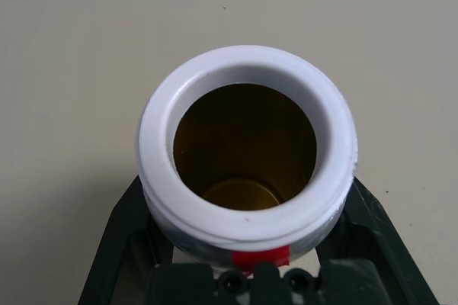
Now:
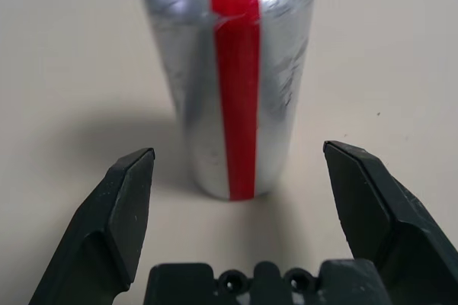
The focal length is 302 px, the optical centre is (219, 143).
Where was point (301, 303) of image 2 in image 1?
on the gripper
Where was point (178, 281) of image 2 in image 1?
on the gripper
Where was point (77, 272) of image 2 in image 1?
on the gripper
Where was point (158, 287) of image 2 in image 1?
on the gripper
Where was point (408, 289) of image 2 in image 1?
on the gripper
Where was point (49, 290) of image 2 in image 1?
on the gripper
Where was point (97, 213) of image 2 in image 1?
on the gripper
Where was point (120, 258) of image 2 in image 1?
on the gripper
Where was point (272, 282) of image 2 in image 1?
on the gripper
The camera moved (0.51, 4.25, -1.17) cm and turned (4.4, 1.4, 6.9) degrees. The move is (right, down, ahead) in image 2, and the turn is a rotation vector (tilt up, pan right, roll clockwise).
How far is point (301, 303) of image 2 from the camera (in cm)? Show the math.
Same point in image 1: it moves with the camera, so can't triangulate
Depth ≈ 5.8 cm
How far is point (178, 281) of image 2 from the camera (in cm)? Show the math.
Same point in image 1: it moves with the camera, so can't triangulate
Depth ≈ 6.2 cm
